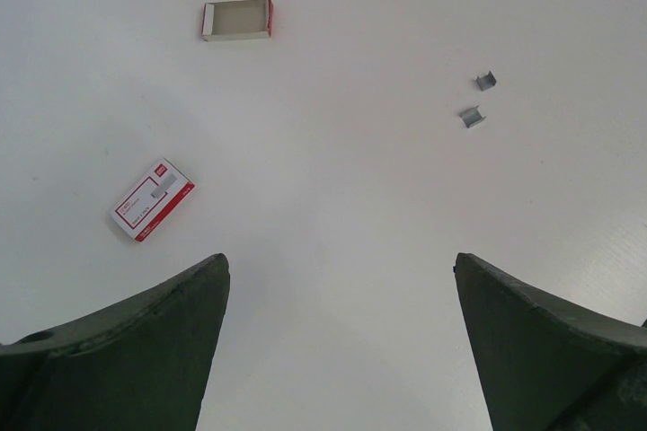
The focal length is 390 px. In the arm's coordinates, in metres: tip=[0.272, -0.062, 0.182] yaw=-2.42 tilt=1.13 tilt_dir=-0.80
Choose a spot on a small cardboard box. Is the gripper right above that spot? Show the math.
Small cardboard box: pixel (236, 20)
Spot straight below the gripper: (365, 291)
Offset right in the picture ≈ -0.124 m
Offset up in the picture ≈ 0.265 m
Picture right, in the arm's axes = (cos(yaw), sin(yaw)) = (cos(-2.42), sin(-2.42)) = (-0.751, -0.661)
Picture up, in the arm's axes = (-sin(yaw), cos(yaw)) = (0.661, -0.751)
Move = offset right * picture right + offset up * picture up = -0.124 * (-0.751, -0.661) + 0.265 * (0.661, -0.751) = (0.268, -0.117) m
Goal = tip + move = (0.272, -0.062) + (0.268, -0.117) = (0.540, -0.179) m
Length of the move = sqrt(0.268^2 + (-0.117)^2) = 0.292 m
Lined up (within 0.02 m)? 0.292 >= 0.02, so no
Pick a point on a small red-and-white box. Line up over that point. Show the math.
Small red-and-white box: pixel (146, 204)
Spot straight below the gripper: (365, 291)
Offset right in the picture ≈ -0.190 m
Offset up in the picture ≈ 0.075 m
Picture right, in the arm's axes = (cos(yaw), sin(yaw)) = (cos(-2.42), sin(-2.42)) = (-0.751, -0.661)
Picture up, in the arm's axes = (-sin(yaw), cos(yaw)) = (0.661, -0.751)
Move = offset right * picture right + offset up * picture up = -0.190 * (-0.751, -0.661) + 0.075 * (0.661, -0.751) = (0.192, 0.069) m
Goal = tip + move = (0.272, -0.062) + (0.192, 0.069) = (0.464, 0.007) m
Length of the move = sqrt(0.192^2 + 0.069^2) = 0.204 m
Already lined up (within 0.02 m)? 0.204 >= 0.02, so no
